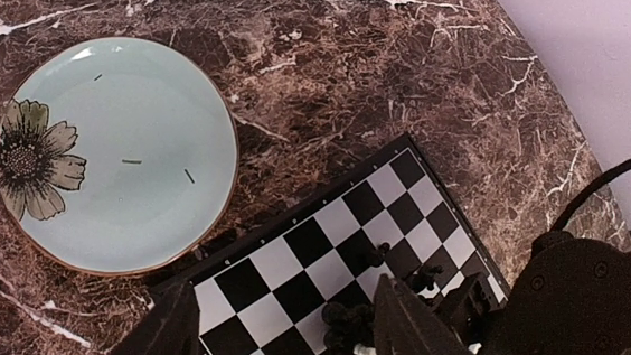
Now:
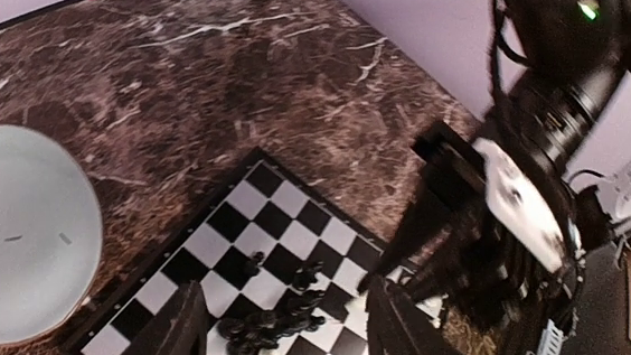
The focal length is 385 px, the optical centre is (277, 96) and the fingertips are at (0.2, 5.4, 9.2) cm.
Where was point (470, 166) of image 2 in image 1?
out of view
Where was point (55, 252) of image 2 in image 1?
[174, 187]
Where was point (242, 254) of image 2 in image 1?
[368, 240]
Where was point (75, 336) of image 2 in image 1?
[172, 281]
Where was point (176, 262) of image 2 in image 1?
[301, 231]
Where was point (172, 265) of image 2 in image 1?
[297, 234]
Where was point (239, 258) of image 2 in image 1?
[365, 243]
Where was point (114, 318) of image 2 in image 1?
[220, 274]
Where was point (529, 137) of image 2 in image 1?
out of view
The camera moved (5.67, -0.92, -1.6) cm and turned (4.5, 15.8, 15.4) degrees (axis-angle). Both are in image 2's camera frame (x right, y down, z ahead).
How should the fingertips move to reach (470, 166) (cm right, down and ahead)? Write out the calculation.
Match in image 1: out of view, so can't triangulate
Depth by eye ≈ 17.0 cm
Right of the camera ≈ 9.4 cm
Down from the camera ≈ 3.4 cm
From the fingertips = (right, down, depth) − fingertips = (9.4, 3.4, 17.0) − (0.2, 5.4, 9.2) = (9.2, -2.0, 7.8) cm
Between the fingers? no
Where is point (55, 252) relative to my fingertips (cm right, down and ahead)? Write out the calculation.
Match in image 1: (174, 187)
Lens distortion: too large to triangulate
Depth by eye ≈ 26.6 cm
Right of the camera ≈ -18.6 cm
Down from the camera ≈ 13.0 cm
From the fingertips = (right, down, depth) − fingertips = (-18.6, 13.0, 26.6) − (0.2, 5.4, 9.2) = (-18.8, 7.6, 17.4) cm
Between the fingers? no
